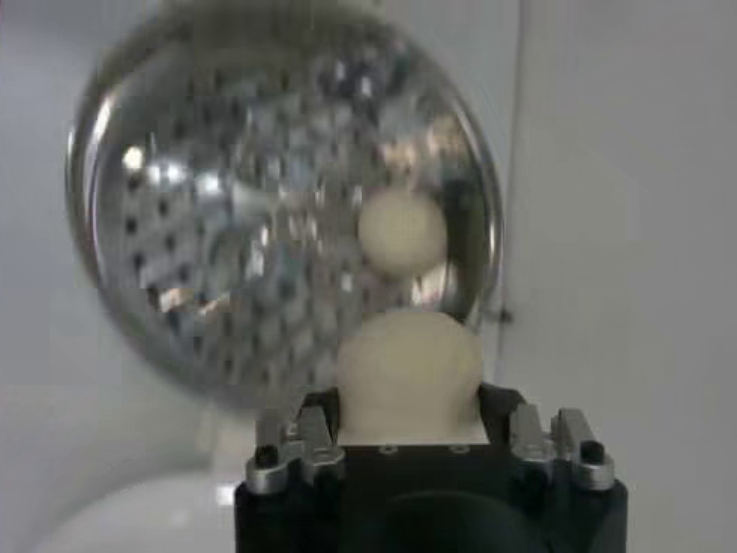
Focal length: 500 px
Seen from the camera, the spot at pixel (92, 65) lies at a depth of 504 millimeters.
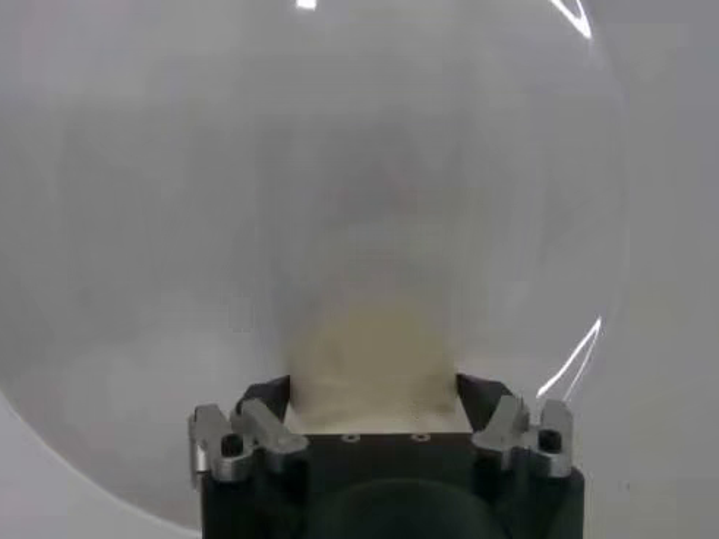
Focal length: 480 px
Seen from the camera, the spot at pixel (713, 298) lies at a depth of 309 millimeters.
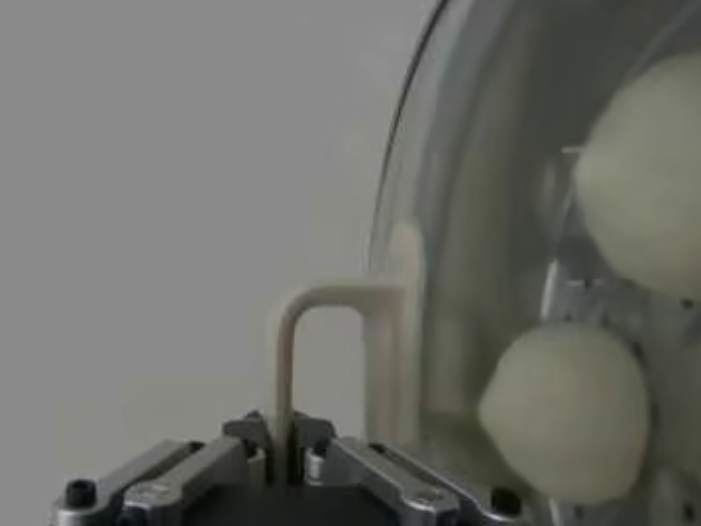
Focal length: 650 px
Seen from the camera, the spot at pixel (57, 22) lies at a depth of 461 millimeters.
